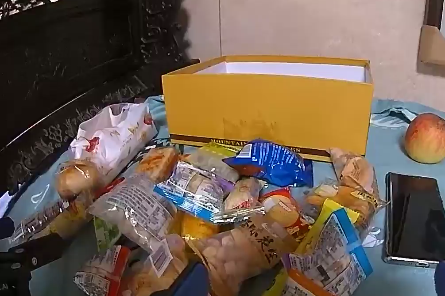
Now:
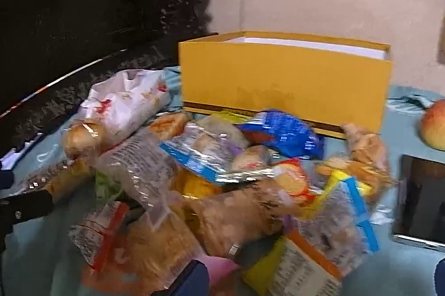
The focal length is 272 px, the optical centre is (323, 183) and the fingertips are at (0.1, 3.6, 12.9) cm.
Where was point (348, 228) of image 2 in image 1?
[342, 258]
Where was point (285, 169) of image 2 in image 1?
[276, 201]
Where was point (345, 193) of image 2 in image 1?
[337, 225]
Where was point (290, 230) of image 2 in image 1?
[289, 268]
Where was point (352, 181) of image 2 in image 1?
[343, 211]
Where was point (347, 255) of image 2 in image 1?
[343, 282]
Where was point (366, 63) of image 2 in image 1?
[347, 87]
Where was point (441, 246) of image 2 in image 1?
[432, 263]
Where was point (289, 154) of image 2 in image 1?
[279, 184]
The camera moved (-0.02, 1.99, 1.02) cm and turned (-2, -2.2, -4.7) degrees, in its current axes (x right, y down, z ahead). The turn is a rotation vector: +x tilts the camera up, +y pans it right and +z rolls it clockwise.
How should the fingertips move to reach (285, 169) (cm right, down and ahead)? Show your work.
In image 1: (276, 201)
Lens distortion: small
Corrected for the turn = (276, 201) rotated by (2, 2.2, 4.7) degrees = (286, 188)
Disparity in y = 188 − 169 = 19 px
Pixels from centre = 188 − 183 = 5 px
Depth = (focal length × move down − pixels from centre × move ahead) / disparity = (272 × 1.99 − 5 × 1.02) / 19 = (541.28 − 5.1) / 19 = 536.18 / 19 = 28.2 cm
Right of the camera = (x − centre x) × depth / focal length = (285 − 323) × 28.2 / 272 = -3.9 cm
Down from the camera = (y − centre y) × depth / focal length = (169 − 183) × 28.2 / 272 = -1.5 cm
Offset = (right, down, depth) − fingertips = (-3.9, -1.5, 28.2) − (0.1, 3.6, 12.9) = (-4.0, -5.1, 15.3) cm
Between the fingers? no
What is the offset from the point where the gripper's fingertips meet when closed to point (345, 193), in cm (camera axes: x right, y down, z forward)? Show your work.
In image 1: (337, 225)
Lens distortion: small
Corrected for the turn = (337, 225) rotated by (2, 2.2, 4.7) degrees = (344, 217)
Disparity in y = 217 − 193 = 24 px
Pixels from centre = 217 − 183 = 34 px
Depth = (focal length × move down − pixels from centre × move ahead) / disparity = (272 × 1.99 − 34 × 1.02) / 24 = (541.28 − 34.68) / 24 = 506.6 / 24 = 21.1 cm
Right of the camera = (x − centre x) × depth / focal length = (345 − 323) × 21.1 / 272 = 1.7 cm
Down from the camera = (y − centre y) × depth / focal length = (193 − 183) × 21.1 / 272 = 0.8 cm
Offset = (right, down, depth) − fingertips = (1.7, 0.8, 21.1) − (0.1, 3.6, 12.9) = (1.6, -2.8, 8.2) cm
Between the fingers? no
